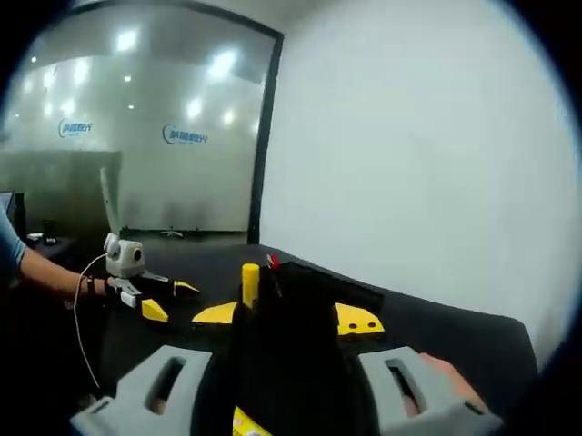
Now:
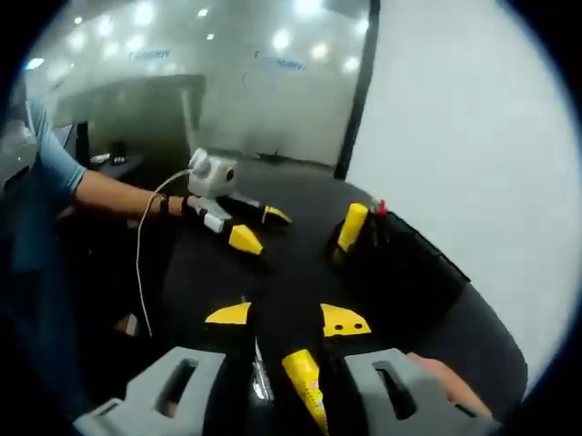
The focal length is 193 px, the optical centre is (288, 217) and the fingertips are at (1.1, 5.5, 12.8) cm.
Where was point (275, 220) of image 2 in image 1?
[184, 292]
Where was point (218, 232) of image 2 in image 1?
[133, 306]
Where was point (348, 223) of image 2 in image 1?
[245, 282]
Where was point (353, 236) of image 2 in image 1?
[253, 292]
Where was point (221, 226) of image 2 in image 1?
[134, 301]
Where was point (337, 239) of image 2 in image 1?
[242, 297]
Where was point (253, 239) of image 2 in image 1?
[159, 309]
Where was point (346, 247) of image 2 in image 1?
[250, 303]
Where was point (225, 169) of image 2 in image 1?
[131, 250]
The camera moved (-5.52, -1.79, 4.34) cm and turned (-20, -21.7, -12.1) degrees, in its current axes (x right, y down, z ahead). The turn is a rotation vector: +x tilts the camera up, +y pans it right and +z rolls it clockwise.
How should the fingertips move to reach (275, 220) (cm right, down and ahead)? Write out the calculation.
Same point in image 1: (184, 292)
Lens distortion: too large to triangulate
Depth by eye ≈ 37.0 cm
Right of the camera ≈ -2.7 cm
Down from the camera ≈ 0.6 cm
Offset = (right, down, depth) - fingertips = (-2.7, 0.6, 37.0) - (1.1, 5.5, 12.8) = (-3.8, -4.9, 24.2) cm
Would the fingertips close on that exact spot? no
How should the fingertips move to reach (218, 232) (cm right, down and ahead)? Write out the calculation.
Same point in image 1: (133, 306)
Lens distortion: too large to triangulate
Depth by eye ≈ 25.8 cm
Right of the camera ≈ -9.9 cm
Down from the camera ≈ 2.1 cm
Offset = (right, down, depth) - fingertips = (-9.9, 2.1, 25.8) - (1.1, 5.5, 12.8) = (-11.0, -3.4, 13.0) cm
Would the fingertips close on that exact spot? no
